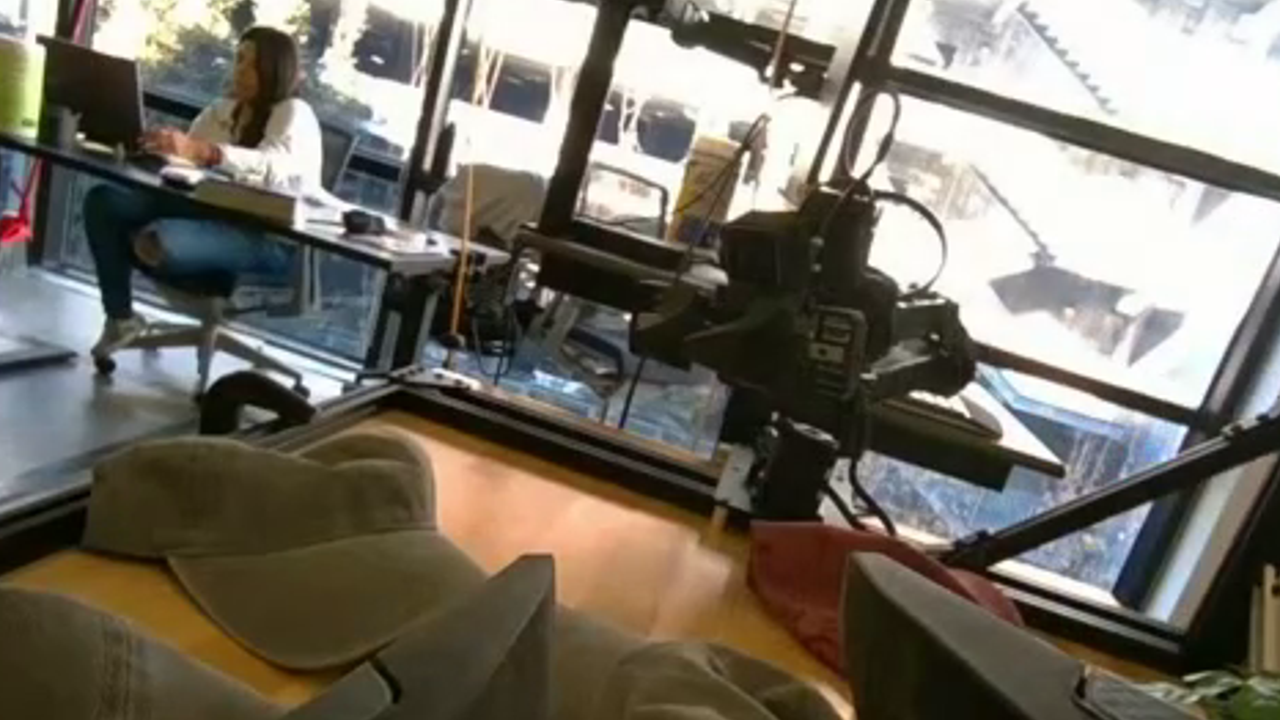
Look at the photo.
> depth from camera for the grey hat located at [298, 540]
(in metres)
0.459 metres.
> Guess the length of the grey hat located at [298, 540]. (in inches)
6.6 inches.
